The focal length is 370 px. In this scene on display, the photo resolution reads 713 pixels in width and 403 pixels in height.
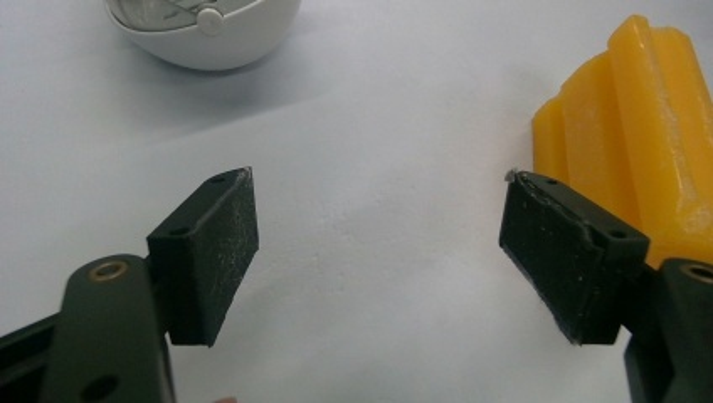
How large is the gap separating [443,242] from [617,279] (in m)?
0.09

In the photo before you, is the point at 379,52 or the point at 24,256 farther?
the point at 379,52

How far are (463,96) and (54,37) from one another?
213 mm

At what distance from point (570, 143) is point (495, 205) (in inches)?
1.73

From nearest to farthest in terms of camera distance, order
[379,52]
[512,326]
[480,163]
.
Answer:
[512,326] → [480,163] → [379,52]

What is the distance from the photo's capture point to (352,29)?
0.726 ft

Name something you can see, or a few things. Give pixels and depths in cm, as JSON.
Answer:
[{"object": "block", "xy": [639, 126], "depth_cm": 13.1}, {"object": "dish", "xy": [209, 32], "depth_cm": 14.2}]

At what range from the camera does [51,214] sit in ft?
0.45

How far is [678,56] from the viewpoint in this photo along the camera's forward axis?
14.5 centimetres

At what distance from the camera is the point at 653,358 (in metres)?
0.07

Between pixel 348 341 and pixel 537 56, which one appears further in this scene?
pixel 537 56

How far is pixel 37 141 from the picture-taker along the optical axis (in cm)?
15.1

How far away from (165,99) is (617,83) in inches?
7.81

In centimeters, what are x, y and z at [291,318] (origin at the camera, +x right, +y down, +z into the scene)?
(-2.4, 4.4, 13.7)

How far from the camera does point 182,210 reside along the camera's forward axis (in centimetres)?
8.2

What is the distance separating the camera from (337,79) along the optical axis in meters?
0.20

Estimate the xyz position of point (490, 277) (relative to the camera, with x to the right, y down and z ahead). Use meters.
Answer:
(0.059, 0.034, 0.161)

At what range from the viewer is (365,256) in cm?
15.4
